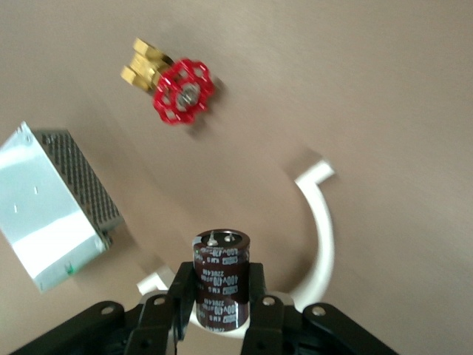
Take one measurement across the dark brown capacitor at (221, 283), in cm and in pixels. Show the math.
Actual span ≈ 5.3 cm
Opposite edges: (221, 229), (221, 332)
Span in the image = 332 − 229 = 103 px
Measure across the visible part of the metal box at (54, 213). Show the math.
Actual span ≈ 13.1 cm
Opposite edges: (7, 139), (86, 263)
Span in the image = √((86 − 7)² + (263 − 139)²) = 147 px
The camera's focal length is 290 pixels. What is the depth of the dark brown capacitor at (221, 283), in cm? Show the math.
Distance = focal length × actual span ÷ span in the image = 290 × 5.3 ÷ 103 = 14.9 cm
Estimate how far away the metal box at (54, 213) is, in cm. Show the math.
Distance = focal length × actual span ÷ span in the image = 290 × 13.1 ÷ 147 = 25.8 cm
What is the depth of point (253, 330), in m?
0.093
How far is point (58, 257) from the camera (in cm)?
26.0
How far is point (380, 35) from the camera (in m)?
0.198
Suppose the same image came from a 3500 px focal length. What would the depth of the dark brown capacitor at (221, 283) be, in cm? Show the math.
Distance = focal length × actual span ÷ span in the image = 3500 × 5.3 ÷ 103 = 180.1 cm
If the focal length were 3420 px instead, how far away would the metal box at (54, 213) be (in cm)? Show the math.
Distance = focal length × actual span ÷ span in the image = 3420 × 13.1 ÷ 147 = 304.8 cm
